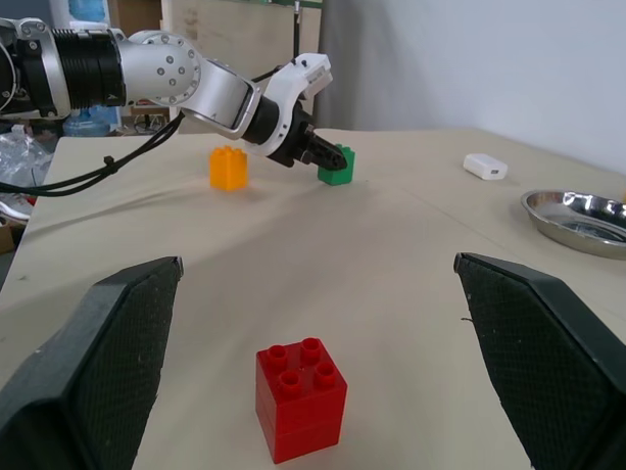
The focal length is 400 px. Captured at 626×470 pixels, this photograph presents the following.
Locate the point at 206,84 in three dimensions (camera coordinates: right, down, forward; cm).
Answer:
(-9.3, -13.2, 35.0)

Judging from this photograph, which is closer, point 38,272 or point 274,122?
point 38,272

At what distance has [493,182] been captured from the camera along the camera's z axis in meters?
0.56

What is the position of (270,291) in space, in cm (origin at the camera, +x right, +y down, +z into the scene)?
(-3.1, 4.0, 28.8)

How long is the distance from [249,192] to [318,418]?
312 mm

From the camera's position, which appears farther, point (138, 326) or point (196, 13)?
point (196, 13)

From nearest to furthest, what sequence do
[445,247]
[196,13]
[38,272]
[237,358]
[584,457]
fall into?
[584,457], [237,358], [38,272], [445,247], [196,13]

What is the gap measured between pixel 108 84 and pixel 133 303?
293 millimetres

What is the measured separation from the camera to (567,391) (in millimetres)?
64

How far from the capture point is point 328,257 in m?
0.34

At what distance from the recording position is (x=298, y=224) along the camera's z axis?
389 millimetres

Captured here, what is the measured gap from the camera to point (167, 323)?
0.09 m

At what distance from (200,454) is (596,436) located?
0.16m

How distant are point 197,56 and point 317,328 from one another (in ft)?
0.82

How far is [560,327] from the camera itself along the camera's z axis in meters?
0.07

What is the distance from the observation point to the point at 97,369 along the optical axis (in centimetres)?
6.0

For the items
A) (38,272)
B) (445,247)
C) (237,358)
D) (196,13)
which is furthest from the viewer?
(196,13)

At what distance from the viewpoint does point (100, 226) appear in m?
0.35

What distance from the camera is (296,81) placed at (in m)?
0.41

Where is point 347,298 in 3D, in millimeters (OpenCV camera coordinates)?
(24, 45, 287)

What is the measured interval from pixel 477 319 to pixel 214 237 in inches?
11.29

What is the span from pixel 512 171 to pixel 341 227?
37.1 centimetres
